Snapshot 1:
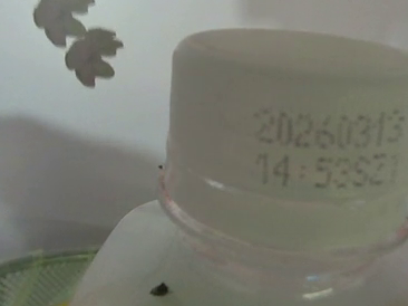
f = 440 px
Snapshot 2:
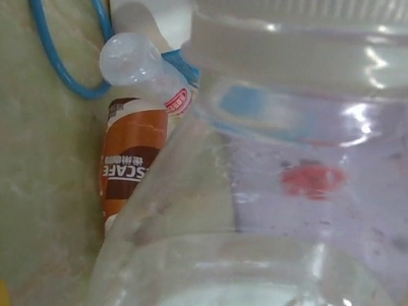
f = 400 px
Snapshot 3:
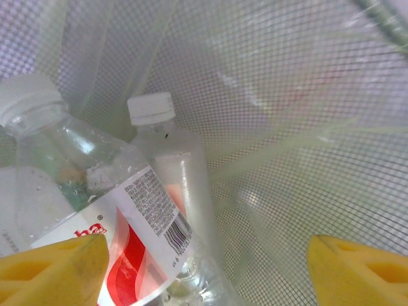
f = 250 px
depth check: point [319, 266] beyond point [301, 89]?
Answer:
no
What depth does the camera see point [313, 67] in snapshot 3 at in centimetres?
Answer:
around 15.3cm
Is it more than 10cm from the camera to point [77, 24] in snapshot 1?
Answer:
yes
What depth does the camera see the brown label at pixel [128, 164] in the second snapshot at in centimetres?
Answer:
around 32.8cm
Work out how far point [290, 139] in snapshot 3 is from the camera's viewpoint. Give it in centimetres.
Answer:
around 18.0cm
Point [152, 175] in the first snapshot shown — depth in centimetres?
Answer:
around 34.8cm
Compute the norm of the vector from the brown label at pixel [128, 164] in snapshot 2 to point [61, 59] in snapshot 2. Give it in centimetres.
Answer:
around 11.5cm
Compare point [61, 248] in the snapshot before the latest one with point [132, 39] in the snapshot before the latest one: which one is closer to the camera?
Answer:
point [61, 248] in the snapshot before the latest one
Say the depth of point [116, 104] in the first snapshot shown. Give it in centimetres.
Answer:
around 31.8cm
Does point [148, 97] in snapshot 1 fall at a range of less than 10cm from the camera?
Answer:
no
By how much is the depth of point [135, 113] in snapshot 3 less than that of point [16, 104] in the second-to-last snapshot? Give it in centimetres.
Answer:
12.6cm
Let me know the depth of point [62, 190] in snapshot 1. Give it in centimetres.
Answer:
around 35.0cm
